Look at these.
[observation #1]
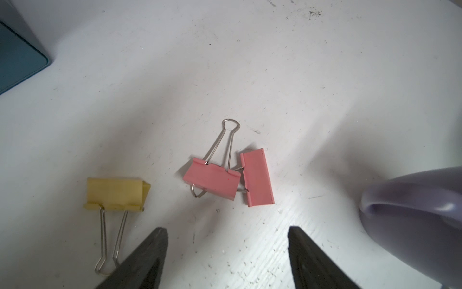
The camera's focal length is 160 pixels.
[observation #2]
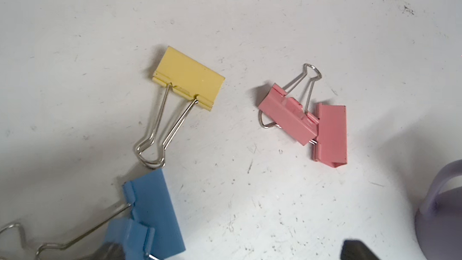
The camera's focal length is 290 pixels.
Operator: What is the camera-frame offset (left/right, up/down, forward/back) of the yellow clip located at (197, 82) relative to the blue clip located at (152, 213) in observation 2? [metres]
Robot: 0.02 metres to the right, 0.08 metres up, 0.04 metres forward
